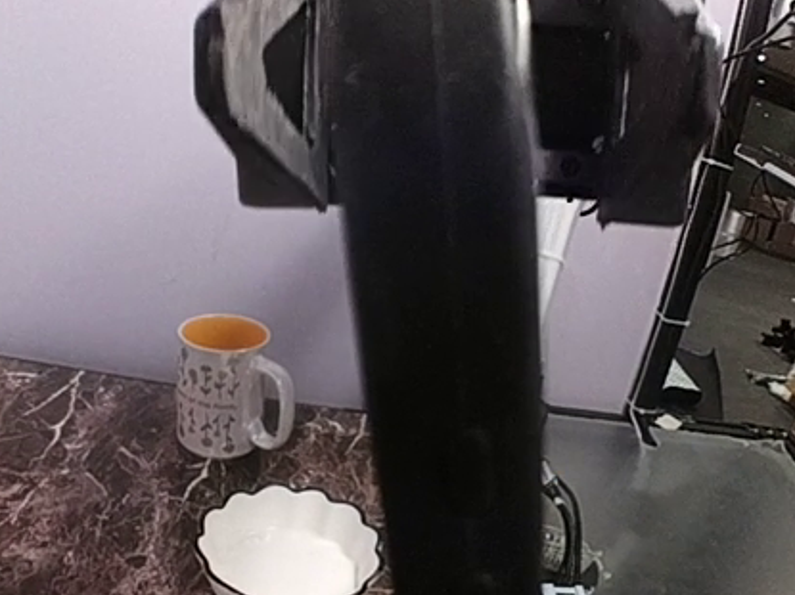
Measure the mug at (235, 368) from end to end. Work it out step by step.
Physical size ≈ 13.5 cm
Edge pixels: (235, 316), (235, 456)
Size in the image = 456 - 316 = 140 px
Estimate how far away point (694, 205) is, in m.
0.743
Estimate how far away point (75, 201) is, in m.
0.688
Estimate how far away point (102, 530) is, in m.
0.477
